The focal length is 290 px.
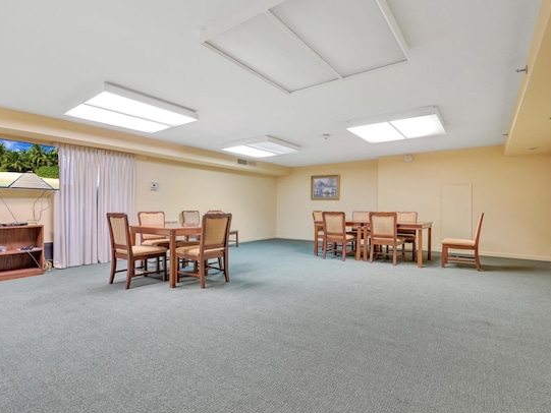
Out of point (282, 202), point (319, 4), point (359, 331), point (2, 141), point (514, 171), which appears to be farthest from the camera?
point (282, 202)

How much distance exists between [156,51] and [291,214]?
799cm

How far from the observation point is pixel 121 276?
4.45m

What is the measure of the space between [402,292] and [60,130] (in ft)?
18.8

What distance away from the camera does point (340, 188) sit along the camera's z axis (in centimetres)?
936

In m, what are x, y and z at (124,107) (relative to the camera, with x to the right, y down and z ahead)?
(-2.04, -1.34, 3.95)

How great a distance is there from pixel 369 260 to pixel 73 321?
501 centimetres

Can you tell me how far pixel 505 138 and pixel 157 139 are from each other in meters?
7.21

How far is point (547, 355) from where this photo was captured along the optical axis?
6.77ft

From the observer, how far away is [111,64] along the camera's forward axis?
2980 millimetres

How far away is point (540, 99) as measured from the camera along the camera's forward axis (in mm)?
3110

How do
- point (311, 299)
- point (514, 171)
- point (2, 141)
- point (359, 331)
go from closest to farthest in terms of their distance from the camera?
point (359, 331) → point (311, 299) → point (2, 141) → point (514, 171)

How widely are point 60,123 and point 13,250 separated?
211 cm

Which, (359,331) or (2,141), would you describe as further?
(2,141)

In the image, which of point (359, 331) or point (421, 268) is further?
point (421, 268)

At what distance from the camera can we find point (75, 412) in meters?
1.43

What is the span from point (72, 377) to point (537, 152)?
326 inches

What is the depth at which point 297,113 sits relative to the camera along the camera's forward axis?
14.8ft

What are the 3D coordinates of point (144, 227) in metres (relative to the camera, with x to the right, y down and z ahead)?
(-1.83, 0.29, 4.03)

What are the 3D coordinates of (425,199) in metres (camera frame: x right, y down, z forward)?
(3.86, -0.17, 7.57)

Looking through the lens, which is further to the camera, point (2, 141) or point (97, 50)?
point (2, 141)

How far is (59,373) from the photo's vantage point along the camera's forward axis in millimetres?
1769

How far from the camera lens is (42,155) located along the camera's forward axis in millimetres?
4952
